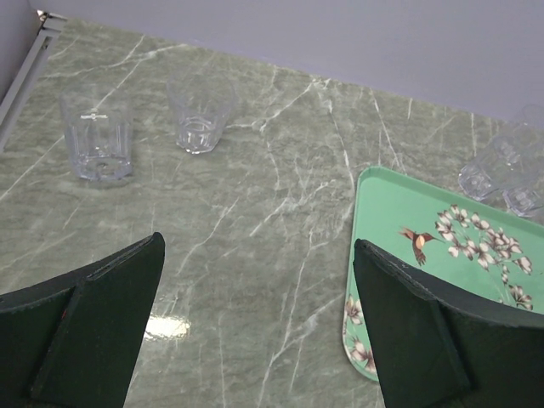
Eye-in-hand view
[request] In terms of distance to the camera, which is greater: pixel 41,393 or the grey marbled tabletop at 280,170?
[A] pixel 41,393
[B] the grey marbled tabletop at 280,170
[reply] [B] the grey marbled tabletop at 280,170
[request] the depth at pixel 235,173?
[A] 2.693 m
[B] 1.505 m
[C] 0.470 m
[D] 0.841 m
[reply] [C] 0.470 m
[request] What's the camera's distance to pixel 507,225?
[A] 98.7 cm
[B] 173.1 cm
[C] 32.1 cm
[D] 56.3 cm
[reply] [D] 56.3 cm
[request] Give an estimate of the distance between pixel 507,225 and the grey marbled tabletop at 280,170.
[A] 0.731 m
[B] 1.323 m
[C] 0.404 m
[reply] [C] 0.404 m
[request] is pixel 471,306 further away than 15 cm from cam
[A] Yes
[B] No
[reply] [B] No
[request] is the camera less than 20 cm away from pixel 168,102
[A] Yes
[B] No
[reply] [B] No
